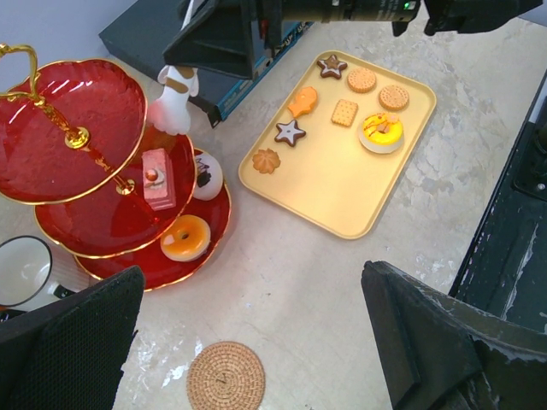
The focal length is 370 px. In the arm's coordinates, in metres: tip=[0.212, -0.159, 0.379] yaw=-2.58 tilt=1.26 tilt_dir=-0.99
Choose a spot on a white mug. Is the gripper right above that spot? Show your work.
White mug: at (24, 266)
Where the gripper would land: (293, 344)
Error right in the picture ≈ -0.335 m
Error up in the picture ≈ 0.087 m
Picture right, in the arm's axes = (cos(yaw), sin(yaw)) = (cos(-2.58), sin(-2.58)) = (-0.846, -0.533)
Picture up, in the arm's axes = (-sin(yaw), cos(yaw)) = (0.533, -0.846)
Move = error right · picture right + error up · picture up = -0.335 · (-0.846, -0.533) + 0.087 · (0.533, -0.846) = (0.330, 0.105) m
New position = tip + move = (0.212, -0.159) + (0.330, 0.105) = (0.542, -0.054) m
Length of the move = √(0.330² + 0.105²) = 0.346 m
Lined up (within 0.02 m)? 0.346 ≥ 0.02, so no
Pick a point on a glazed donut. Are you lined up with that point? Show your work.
Glazed donut: at (185, 238)
Where the gripper would land: (293, 344)
Error right in the picture ≈ -0.144 m
Error up in the picture ≈ 0.135 m
Picture right, in the arm's axes = (cos(yaw), sin(yaw)) = (cos(-2.58), sin(-2.58)) = (-0.846, -0.533)
Picture up, in the arm's axes = (-sin(yaw), cos(yaw)) = (0.533, -0.846)
Move = error right · picture right + error up · picture up = -0.144 · (-0.846, -0.533) + 0.135 · (0.533, -0.846) = (0.194, -0.037) m
New position = tip + move = (0.212, -0.159) + (0.194, -0.037) = (0.406, -0.196) m
Length of the move = √(0.194² + (-0.037)²) = 0.197 m
Lined up (within 0.02 m)? 0.197 ≥ 0.02, so no
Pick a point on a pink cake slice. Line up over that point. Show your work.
Pink cake slice: at (158, 175)
Where the gripper would land: (293, 344)
Error right in the picture ≈ -0.144 m
Error up in the picture ≈ 0.170 m
Picture right, in the arm's axes = (cos(yaw), sin(yaw)) = (cos(-2.58), sin(-2.58)) = (-0.846, -0.533)
Picture up, in the arm's axes = (-sin(yaw), cos(yaw)) = (0.533, -0.846)
Move = error right · picture right + error up · picture up = -0.144 · (-0.846, -0.533) + 0.170 · (0.533, -0.846) = (0.212, -0.067) m
New position = tip + move = (0.212, -0.159) + (0.212, -0.067) = (0.424, -0.226) m
Length of the move = √(0.212² + (-0.067)²) = 0.222 m
Already lined up (within 0.02 m)? 0.222 ≥ 0.02, so no
